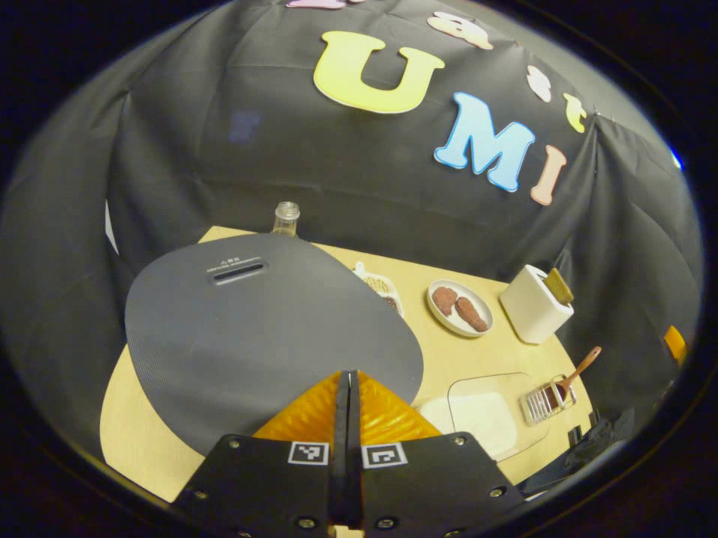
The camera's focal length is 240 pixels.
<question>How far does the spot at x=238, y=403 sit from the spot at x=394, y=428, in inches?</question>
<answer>3.9</answer>
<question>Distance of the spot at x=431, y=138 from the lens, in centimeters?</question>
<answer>56.9</answer>
